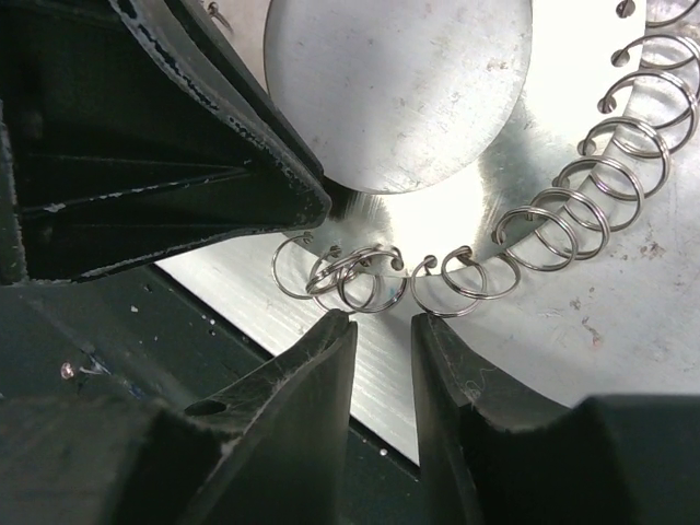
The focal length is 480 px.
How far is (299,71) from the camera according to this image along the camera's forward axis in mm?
161

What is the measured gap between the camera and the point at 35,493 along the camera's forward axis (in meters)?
0.032

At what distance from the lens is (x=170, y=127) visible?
102 mm

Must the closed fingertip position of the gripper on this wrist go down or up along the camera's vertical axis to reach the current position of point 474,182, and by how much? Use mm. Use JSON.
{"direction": "up", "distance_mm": 42}

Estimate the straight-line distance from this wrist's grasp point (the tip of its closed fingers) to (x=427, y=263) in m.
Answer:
0.024

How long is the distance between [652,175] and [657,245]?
19mm

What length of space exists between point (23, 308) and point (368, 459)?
20.2cm

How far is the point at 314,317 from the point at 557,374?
0.284 ft

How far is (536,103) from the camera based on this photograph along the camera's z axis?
0.128m

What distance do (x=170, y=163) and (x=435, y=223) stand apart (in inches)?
3.09

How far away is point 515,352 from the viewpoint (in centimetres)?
14.5

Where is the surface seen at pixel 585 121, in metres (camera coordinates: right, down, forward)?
(0.064, -0.038, 0.123)

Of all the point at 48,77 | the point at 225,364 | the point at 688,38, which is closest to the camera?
the point at 48,77

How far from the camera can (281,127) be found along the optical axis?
0.135m

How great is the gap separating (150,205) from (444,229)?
0.083 metres

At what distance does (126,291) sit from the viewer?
22.4 cm

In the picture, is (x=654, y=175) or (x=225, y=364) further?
(x=225, y=364)

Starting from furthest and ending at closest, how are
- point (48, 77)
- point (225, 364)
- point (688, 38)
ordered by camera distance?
point (225, 364) → point (688, 38) → point (48, 77)

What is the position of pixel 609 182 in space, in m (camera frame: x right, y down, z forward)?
(0.071, -0.022, 0.123)

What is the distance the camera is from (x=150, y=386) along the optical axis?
229mm

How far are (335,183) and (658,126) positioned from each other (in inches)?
3.83

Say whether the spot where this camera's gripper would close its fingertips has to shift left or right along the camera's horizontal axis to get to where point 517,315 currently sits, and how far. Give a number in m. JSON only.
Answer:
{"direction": "right", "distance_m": 0.042}

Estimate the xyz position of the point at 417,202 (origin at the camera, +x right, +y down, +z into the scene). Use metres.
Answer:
(0.022, -0.019, 0.150)

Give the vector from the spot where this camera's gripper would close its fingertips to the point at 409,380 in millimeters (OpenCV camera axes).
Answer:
(11, 23, 16)

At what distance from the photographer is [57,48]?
0.083 m

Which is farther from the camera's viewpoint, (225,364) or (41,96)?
(225,364)

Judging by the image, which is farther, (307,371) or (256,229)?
(256,229)
